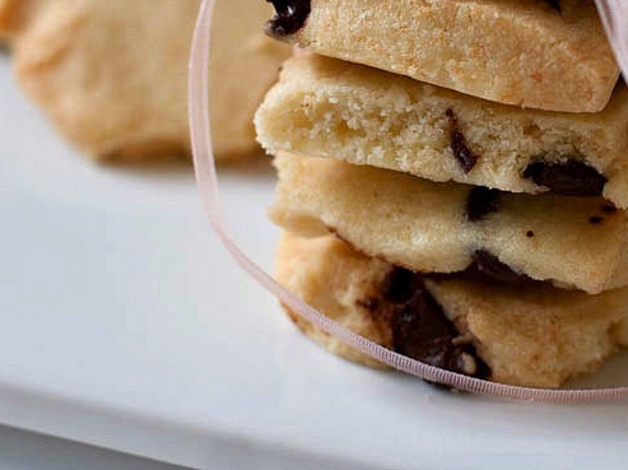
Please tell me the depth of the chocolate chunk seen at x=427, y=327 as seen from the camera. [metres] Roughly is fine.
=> 0.28 m.
